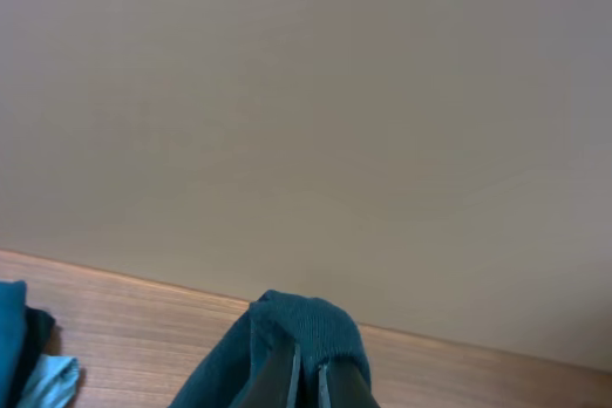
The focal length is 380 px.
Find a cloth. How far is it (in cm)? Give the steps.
Position in the image: (48, 393)
Edge pixels: (27, 382), (68, 400)
Size in the image = √((68 − 27)² + (400 − 382)²) = 45 px
True size ≈ 4.9 cm
Distance from the camera = focal length × true size ÷ size in the image = 380 × 4.9 ÷ 45 = 41.4 cm
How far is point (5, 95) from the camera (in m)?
0.415
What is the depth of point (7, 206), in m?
0.516
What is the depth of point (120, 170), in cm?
47.6
